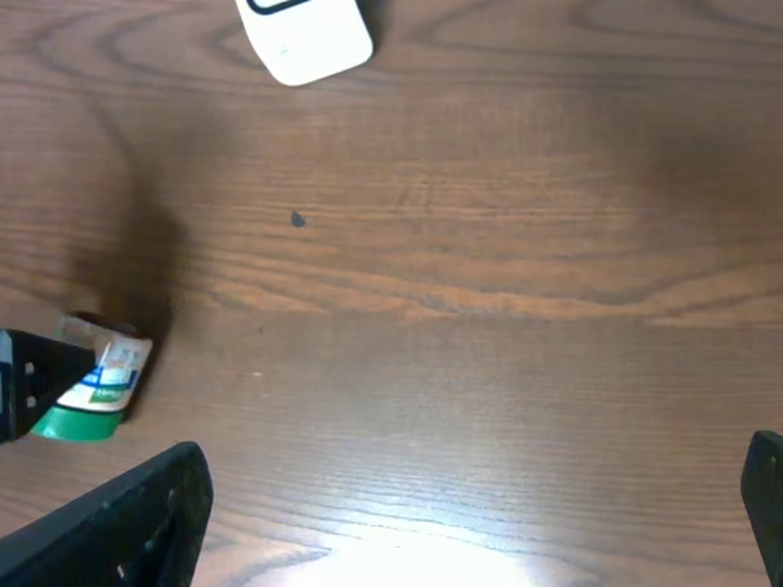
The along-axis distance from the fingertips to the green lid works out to 22.9 cm.
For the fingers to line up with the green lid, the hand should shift 28.8 cm left.
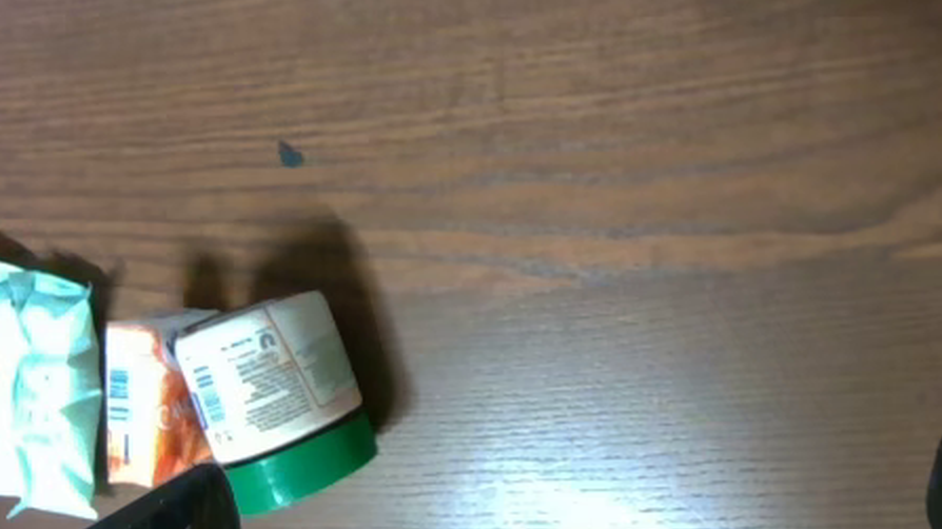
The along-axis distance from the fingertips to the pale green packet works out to 21.2 cm.
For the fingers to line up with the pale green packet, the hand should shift 27.3 cm left.
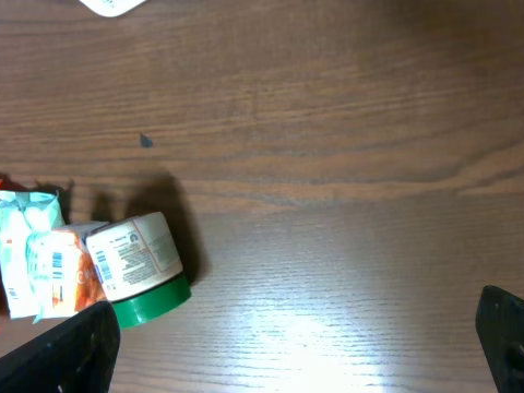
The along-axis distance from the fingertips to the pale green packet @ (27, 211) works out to 22.9 cm.
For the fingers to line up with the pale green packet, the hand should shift 25.4 cm left.
